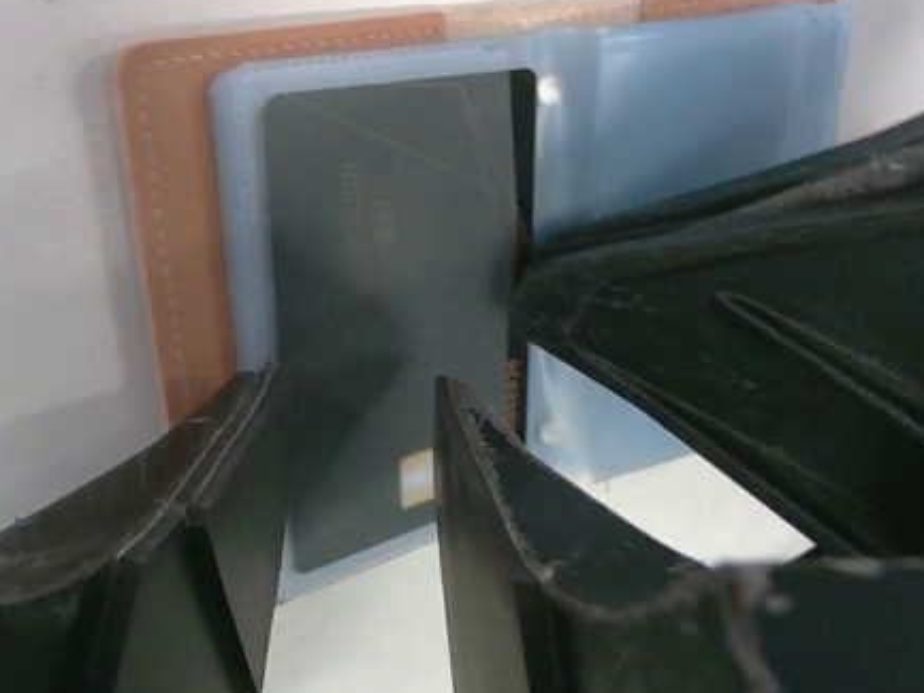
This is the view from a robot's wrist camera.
**Question:** Gripper aimed at the black VIP card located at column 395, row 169, within 8 mm?
**Answer:** nope

**Question:** remaining end effector advance to the black VIP card?
**Answer:** 32 mm

